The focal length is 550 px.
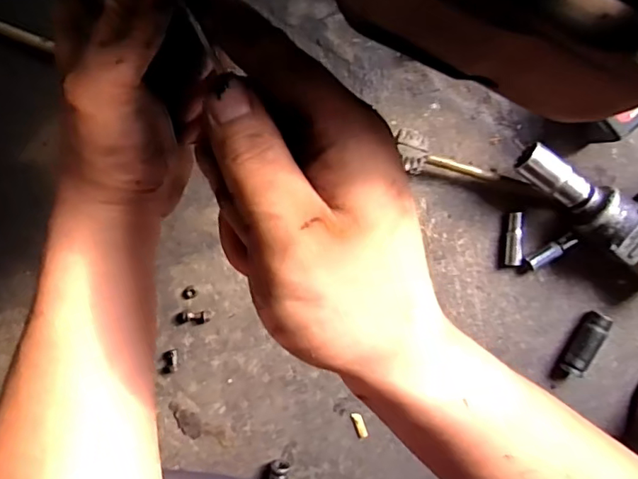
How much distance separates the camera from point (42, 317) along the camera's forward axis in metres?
0.26

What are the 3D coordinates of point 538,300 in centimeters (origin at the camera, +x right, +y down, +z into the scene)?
(27.5, 7.7, 68.9)

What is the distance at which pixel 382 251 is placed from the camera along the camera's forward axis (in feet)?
0.63

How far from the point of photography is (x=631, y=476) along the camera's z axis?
304mm

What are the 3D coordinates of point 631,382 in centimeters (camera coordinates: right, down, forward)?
(41.7, 19.0, 73.1)

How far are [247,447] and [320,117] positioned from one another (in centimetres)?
60.8

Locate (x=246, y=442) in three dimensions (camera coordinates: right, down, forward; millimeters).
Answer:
(-94, 263, 711)

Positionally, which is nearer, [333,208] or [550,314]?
[333,208]

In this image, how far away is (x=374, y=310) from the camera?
194 millimetres

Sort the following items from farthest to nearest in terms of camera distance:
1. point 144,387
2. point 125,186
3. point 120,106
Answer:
point 144,387
point 125,186
point 120,106

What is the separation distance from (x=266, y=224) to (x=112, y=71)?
0.312 feet

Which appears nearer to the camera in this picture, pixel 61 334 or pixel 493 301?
pixel 61 334

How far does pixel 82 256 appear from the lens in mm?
256

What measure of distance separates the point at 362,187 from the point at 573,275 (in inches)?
22.67

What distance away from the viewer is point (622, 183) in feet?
2.20

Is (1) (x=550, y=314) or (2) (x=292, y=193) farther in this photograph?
(1) (x=550, y=314)

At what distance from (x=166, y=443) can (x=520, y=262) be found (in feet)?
1.61

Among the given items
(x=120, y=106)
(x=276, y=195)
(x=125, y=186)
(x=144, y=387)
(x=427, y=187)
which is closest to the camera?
(x=276, y=195)

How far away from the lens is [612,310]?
27.47 inches

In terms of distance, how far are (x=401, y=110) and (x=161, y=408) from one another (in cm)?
47.4

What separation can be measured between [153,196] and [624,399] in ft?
2.34

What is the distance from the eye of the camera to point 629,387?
2.405 ft

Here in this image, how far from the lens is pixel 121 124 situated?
0.23 m
